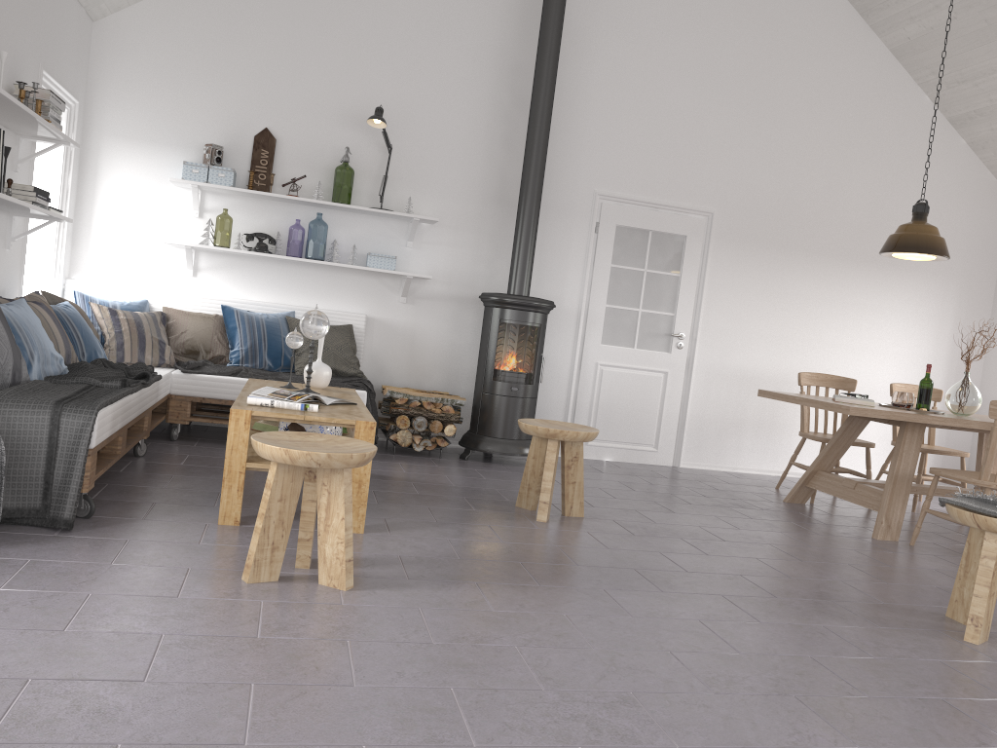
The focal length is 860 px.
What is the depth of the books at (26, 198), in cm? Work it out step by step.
Endpoints: (7, 197), (49, 202)
Real size ≈ 21.0 cm
Apparent size = √((49 − 7)² + (202 − 197)²) = 42 px
Depth = focal length × real size / apparent size = 860 × 21.0 / 42 = 430.0 cm
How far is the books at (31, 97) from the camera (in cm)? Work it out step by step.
Endpoints: (14, 83), (64, 111)
Real size ≈ 29.8 cm
Apparent size = √((64 − 14)² + (111 − 83)²) = 57 px
Depth = focal length × real size / apparent size = 860 × 29.8 / 57 = 449.6 cm
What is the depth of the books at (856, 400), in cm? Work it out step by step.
Endpoints: (833, 397), (875, 403)
Real size ≈ 26.8 cm
Apparent size = √((875 − 833)² + (403 − 397)²) = 42 px
Depth = focal length × real size / apparent size = 860 × 26.8 / 42 = 548.8 cm
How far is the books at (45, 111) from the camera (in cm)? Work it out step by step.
Endpoints: (23, 101), (63, 113)
Real size ≈ 21.3 cm
Apparent size = √((63 − 23)² + (113 − 101)²) = 42 px
Depth = focal length × real size / apparent size = 860 × 21.3 / 42 = 436.1 cm
